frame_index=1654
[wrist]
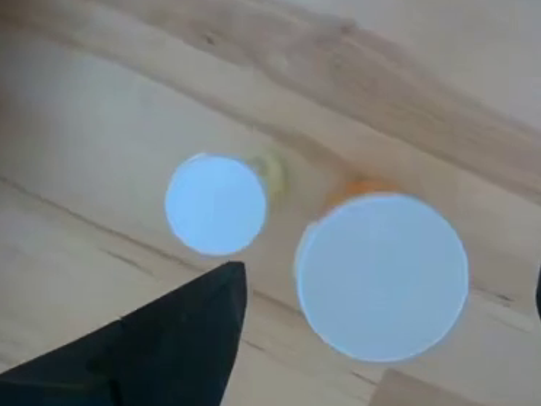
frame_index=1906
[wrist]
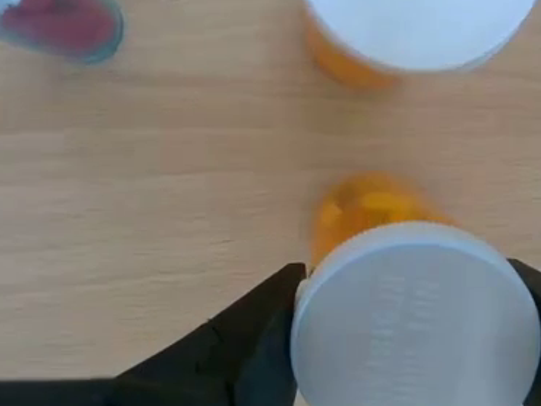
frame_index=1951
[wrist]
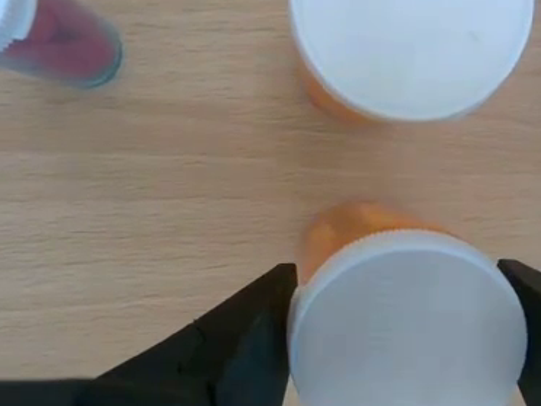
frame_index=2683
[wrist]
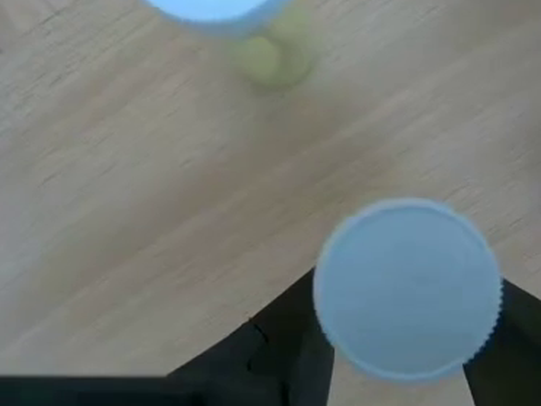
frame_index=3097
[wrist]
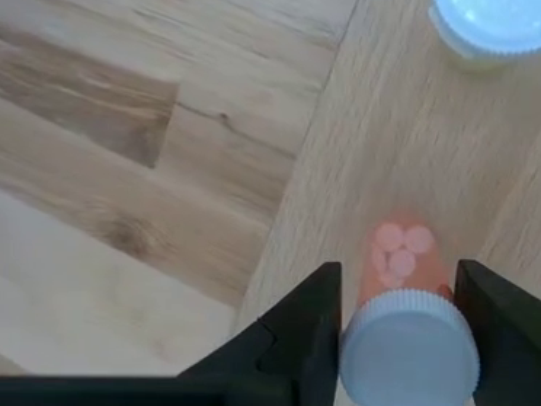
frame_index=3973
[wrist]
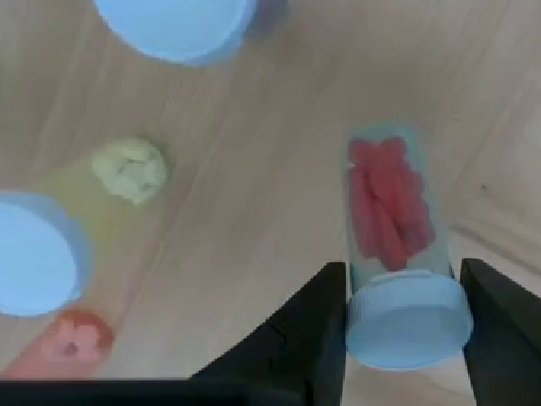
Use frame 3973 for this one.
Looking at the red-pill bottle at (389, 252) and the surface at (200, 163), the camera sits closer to the red-pill bottle at (389, 252).
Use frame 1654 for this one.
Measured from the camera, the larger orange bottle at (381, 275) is 11.4 cm away.
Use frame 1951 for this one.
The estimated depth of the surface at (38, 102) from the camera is 14.7 cm.
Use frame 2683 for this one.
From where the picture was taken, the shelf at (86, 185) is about 13.4 cm away.
